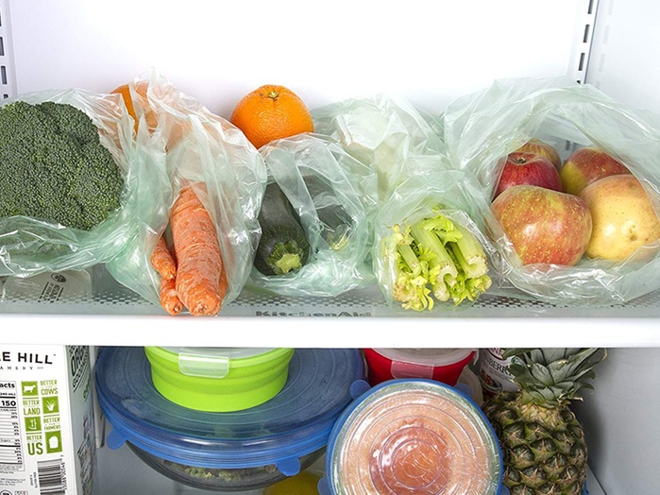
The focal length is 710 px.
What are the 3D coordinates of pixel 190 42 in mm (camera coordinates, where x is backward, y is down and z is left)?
(-981, -286, 195)

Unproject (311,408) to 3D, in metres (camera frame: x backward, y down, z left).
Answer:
(-0.91, 0.21, 0.02)

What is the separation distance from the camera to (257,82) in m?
1.02

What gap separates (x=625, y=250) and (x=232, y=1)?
60cm

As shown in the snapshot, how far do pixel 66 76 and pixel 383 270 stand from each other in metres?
0.56

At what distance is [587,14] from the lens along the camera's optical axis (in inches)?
39.6

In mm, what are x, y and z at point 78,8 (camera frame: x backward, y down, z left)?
(-942, -321, 338)

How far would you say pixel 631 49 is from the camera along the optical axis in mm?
931

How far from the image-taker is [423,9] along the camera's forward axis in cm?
99

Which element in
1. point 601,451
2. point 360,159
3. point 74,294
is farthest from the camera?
point 601,451

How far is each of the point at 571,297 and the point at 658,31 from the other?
365 millimetres

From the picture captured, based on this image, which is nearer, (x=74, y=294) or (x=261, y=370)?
(x=74, y=294)

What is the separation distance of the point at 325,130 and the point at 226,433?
0.41 metres

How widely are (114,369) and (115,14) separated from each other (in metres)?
0.48

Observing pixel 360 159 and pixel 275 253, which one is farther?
pixel 360 159

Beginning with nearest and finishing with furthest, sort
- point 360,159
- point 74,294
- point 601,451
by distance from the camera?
point 74,294 → point 360,159 → point 601,451

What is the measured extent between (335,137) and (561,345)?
14.4 inches

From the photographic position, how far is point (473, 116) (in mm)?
868

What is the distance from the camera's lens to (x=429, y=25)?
1.00 m

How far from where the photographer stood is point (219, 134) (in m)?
0.81

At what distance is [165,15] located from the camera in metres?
0.96

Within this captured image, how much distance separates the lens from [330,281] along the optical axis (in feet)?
2.44

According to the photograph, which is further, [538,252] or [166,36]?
[166,36]
